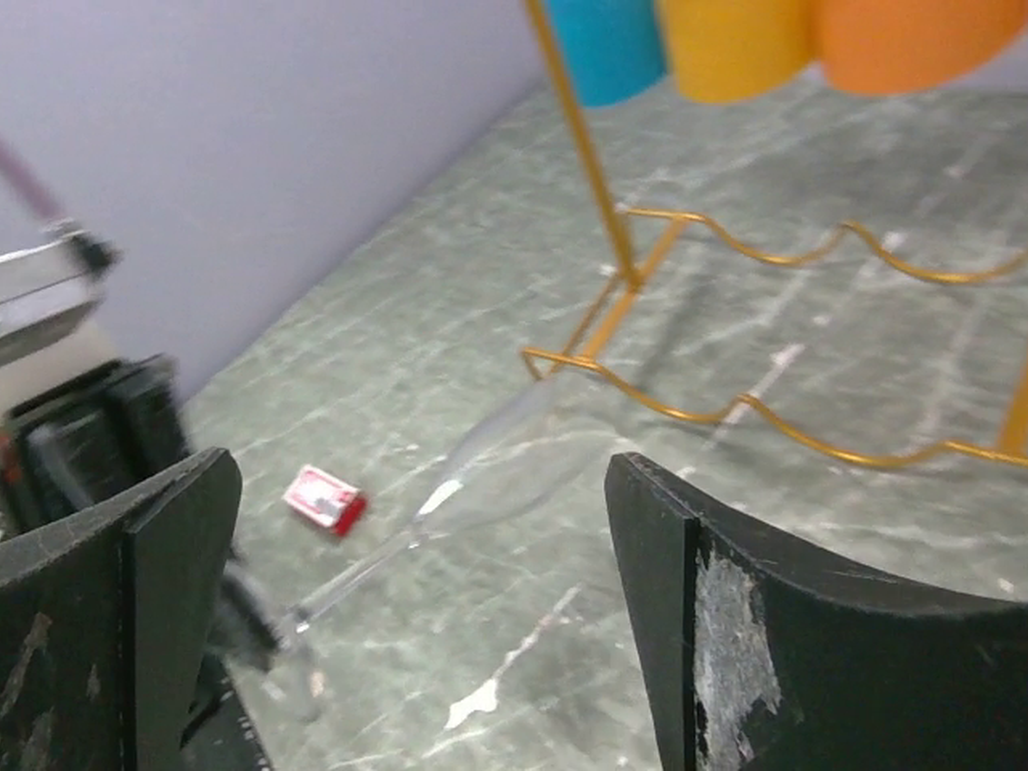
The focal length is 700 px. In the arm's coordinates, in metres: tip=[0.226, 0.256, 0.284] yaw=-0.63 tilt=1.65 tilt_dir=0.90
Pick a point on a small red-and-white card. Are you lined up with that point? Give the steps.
Small red-and-white card: at (323, 498)
Spot straight below the gripper: below the picture
Gap right in the picture ≈ -0.225 m
Gap up in the picture ≈ 0.231 m
Picture right, in the arm's axes = (cos(yaw), sin(yaw)) = (cos(-0.63), sin(-0.63)) = (0.808, -0.589)
Picture up, in the arm's axes = (-sin(yaw), cos(yaw)) = (0.589, 0.808)
Move = gap right × picture right + gap up × picture up = -0.225 × (0.808, -0.589) + 0.231 × (0.589, 0.808) = (-0.046, 0.319) m
Goal = tip + move = (0.226, 0.256) + (-0.046, 0.319) = (0.180, 0.575) m
Length of the move = √((-0.046)² + 0.319²) = 0.322 m
Lined up (within 0.02 m)? 0.322 ≥ 0.02, so no
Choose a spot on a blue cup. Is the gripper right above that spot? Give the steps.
Blue cup: at (607, 32)
Spot straight below the gripper: below the picture
Gap right in the picture ≈ 0.078 m
Gap up in the picture ≈ 0.321 m
Picture right, in the arm's axes = (cos(yaw), sin(yaw)) = (cos(-0.63), sin(-0.63)) = (0.808, -0.589)
Picture up, in the arm's axes = (-sin(yaw), cos(yaw)) = (0.589, 0.808)
Move = gap right × picture right + gap up × picture up = 0.078 × (0.808, -0.589) + 0.321 × (0.589, 0.808) = (0.252, 0.213) m
Goal = tip + move = (0.226, 0.256) + (0.252, 0.213) = (0.478, 0.469) m
Length of the move = √(0.252² + 0.213²) = 0.330 m
Lined up (within 0.02 m)? 0.330 ≥ 0.02, so no
